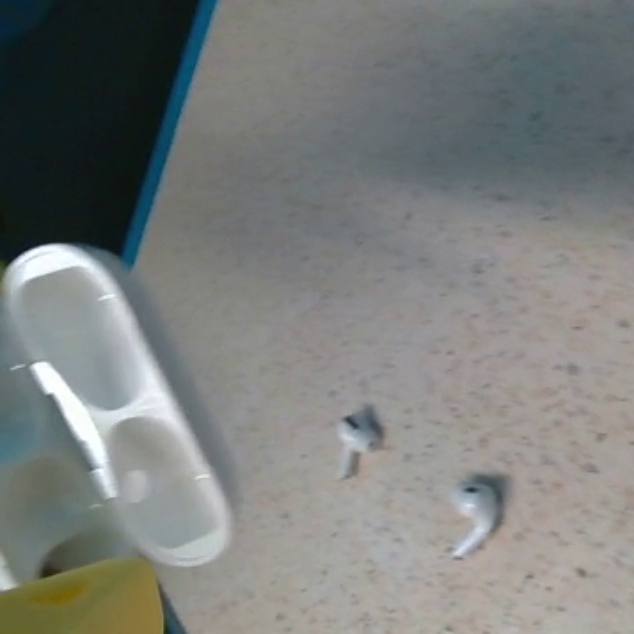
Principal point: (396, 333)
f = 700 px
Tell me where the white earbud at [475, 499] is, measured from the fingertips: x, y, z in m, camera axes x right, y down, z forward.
(0.030, 0.031, 0.182)
